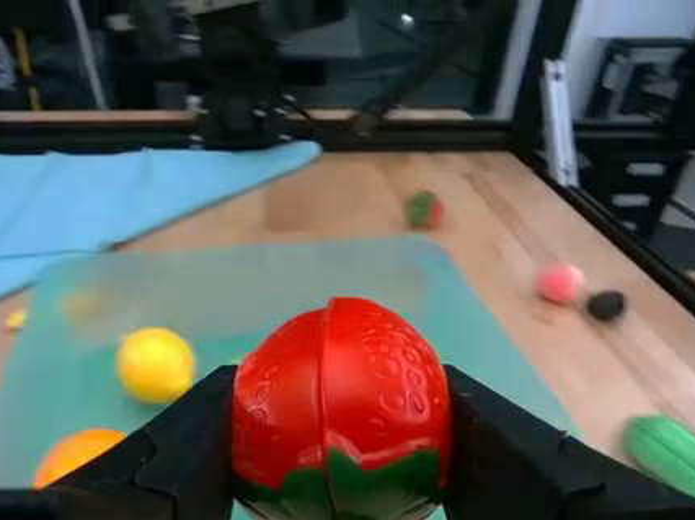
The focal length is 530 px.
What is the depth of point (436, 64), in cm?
62.4
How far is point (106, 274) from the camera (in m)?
0.338
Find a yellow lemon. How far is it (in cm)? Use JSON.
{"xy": [155, 352], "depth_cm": 29.9}
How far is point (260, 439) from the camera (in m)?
0.080
